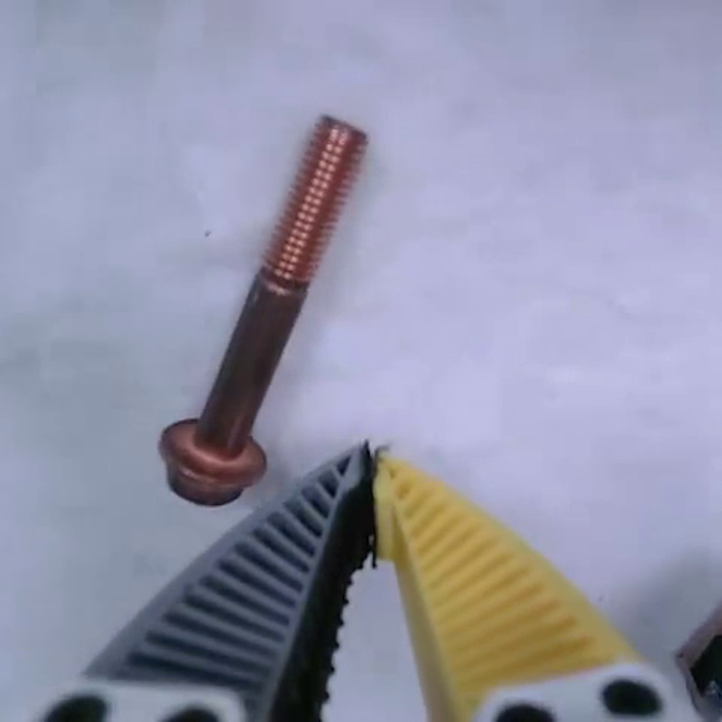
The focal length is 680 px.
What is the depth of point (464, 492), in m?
0.151
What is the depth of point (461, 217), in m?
0.126
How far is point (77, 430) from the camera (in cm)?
14.6
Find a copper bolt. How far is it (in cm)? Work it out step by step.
Position in the image: (212, 455)
Endpoints: (189, 500), (363, 151)
Apparent size = √((363 - 189)² + (500 - 151)²) = 390 px
Real size ≈ 7.6 cm
Distance from the camera = focal length × real size / apparent size = 680 × 7.6 / 390 = 13.3 cm
